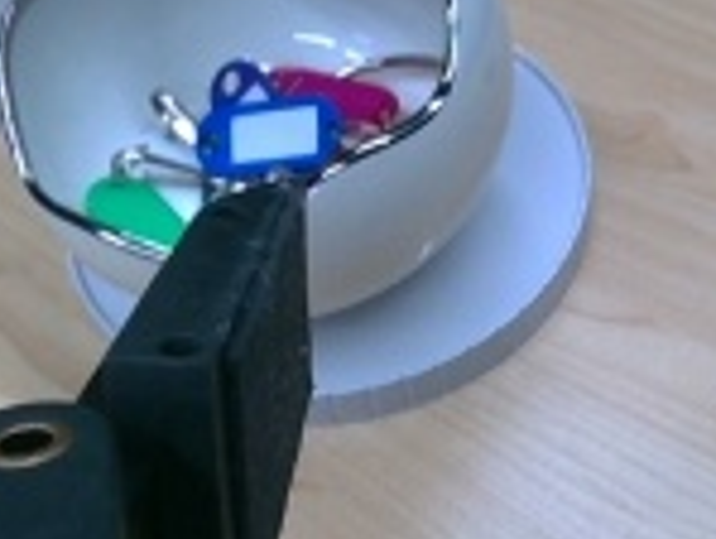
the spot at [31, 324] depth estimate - 33.5 cm
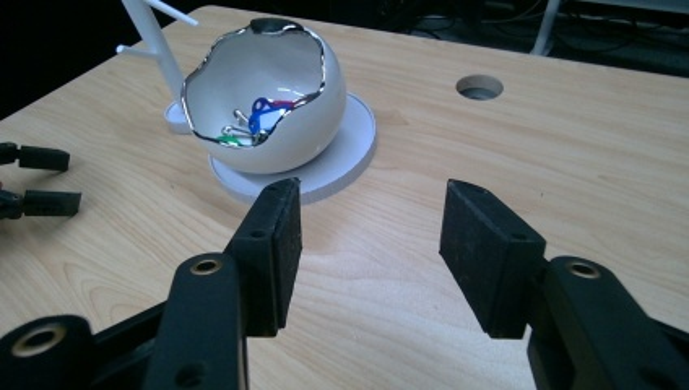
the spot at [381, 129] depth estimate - 36.1 cm
